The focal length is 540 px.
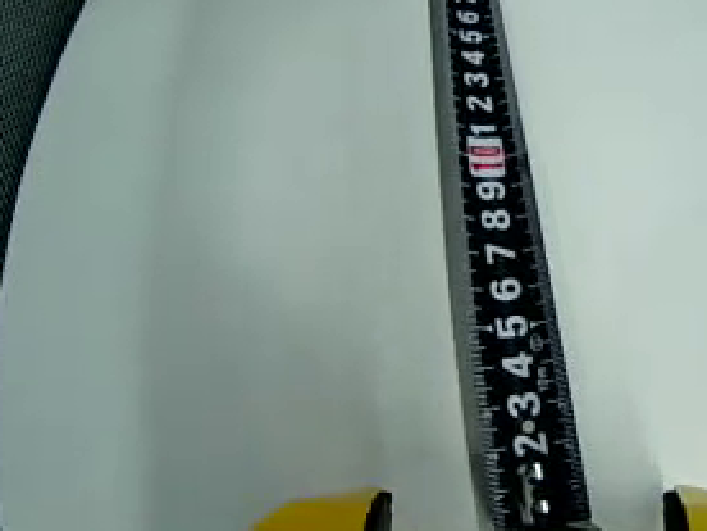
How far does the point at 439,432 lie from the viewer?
5.46 inches

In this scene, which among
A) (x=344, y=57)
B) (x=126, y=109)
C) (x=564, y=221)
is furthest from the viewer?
(x=126, y=109)

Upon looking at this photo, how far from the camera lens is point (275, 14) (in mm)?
210

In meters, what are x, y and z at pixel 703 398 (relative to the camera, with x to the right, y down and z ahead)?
(0.091, 0.038, 0.121)

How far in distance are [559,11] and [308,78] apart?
3.78 inches

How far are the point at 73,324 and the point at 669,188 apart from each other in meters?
0.21

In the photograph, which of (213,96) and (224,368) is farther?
(213,96)

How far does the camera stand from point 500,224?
0.14m

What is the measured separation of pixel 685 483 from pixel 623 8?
16.6cm

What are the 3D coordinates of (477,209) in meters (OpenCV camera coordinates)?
(0.033, -0.015, 0.144)

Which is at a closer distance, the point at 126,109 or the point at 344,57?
the point at 344,57

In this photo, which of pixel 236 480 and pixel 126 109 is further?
pixel 126 109

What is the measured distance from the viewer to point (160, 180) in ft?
0.64

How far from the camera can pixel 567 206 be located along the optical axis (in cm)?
14.9

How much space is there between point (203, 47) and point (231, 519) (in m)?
0.18

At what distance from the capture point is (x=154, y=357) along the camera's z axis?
6.70 inches

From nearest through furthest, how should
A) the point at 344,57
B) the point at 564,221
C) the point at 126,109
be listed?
the point at 564,221 < the point at 344,57 < the point at 126,109

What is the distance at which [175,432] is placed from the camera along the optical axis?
16.0 cm

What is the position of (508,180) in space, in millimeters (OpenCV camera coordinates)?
(42, -23, 145)

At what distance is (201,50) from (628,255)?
18.5 cm

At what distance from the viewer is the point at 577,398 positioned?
0.13 m

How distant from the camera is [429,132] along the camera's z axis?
0.557 feet
